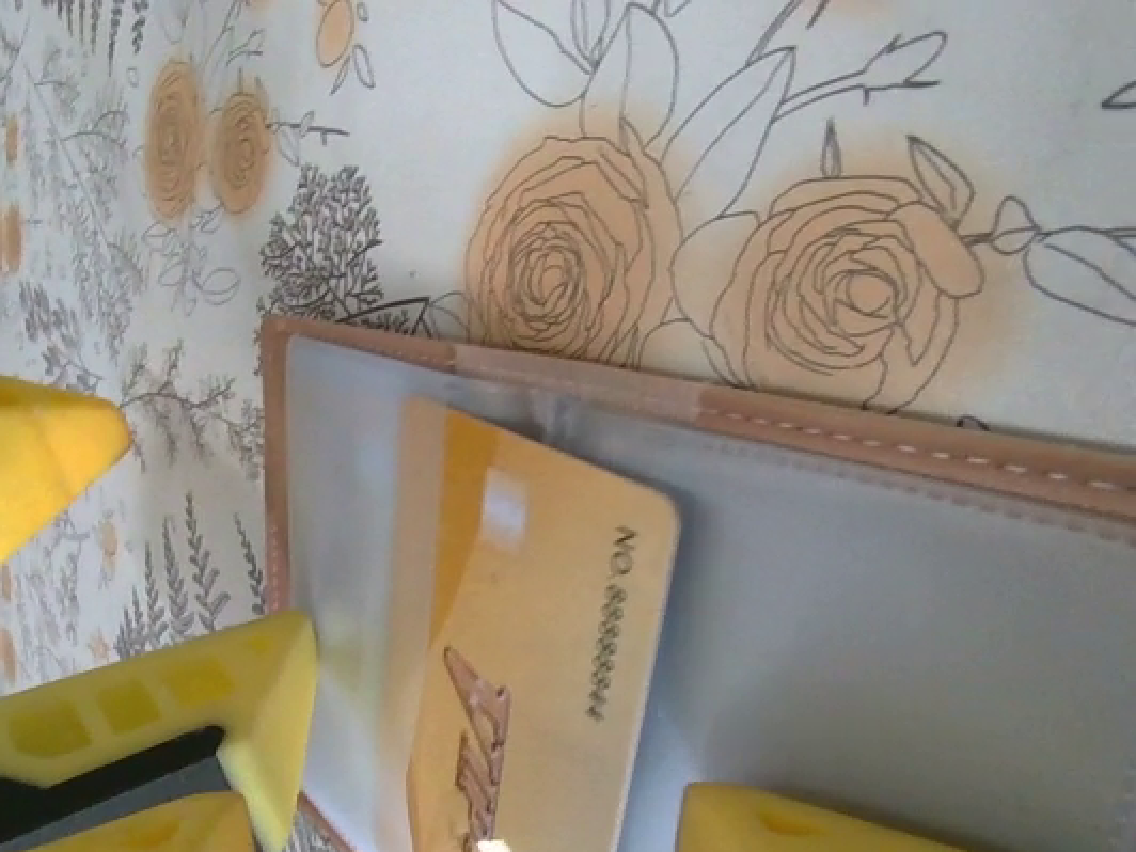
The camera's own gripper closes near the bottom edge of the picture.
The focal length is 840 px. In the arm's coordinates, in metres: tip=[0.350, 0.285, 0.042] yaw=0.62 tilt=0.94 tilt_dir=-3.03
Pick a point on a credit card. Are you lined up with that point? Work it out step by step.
Credit card: pixel (517, 641)
Going straight down, the gripper lands at: (600, 781)
Gap right in the image ≈ -0.014 m
Gap up in the image ≈ 0.016 m
Image right, in the arm's axes = (cos(yaw), sin(yaw)) = (cos(0.62), sin(0.62)) = (0.814, 0.581)
Image up, in the arm's axes = (-sin(yaw), cos(yaw)) = (-0.581, 0.814)
Move = gap right × image right + gap up × image up = -0.014 × (0.814, 0.581) + 0.016 × (-0.581, 0.814) = (-0.021, 0.005) m
New position = tip + move = (0.350, 0.285) + (-0.021, 0.005) = (0.329, 0.290) m
Length of the move = √((-0.021)² + 0.005²) = 0.022 m
Lined up (within 0.02 m)? 0.022 ≥ 0.02, so no
